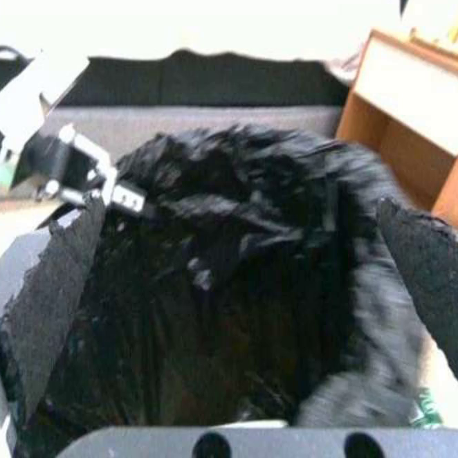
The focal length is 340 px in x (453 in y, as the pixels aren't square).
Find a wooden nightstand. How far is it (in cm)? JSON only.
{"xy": [440, 116], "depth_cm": 93.8}
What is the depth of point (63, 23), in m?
0.66
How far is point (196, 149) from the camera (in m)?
0.30
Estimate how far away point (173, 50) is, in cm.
77.9
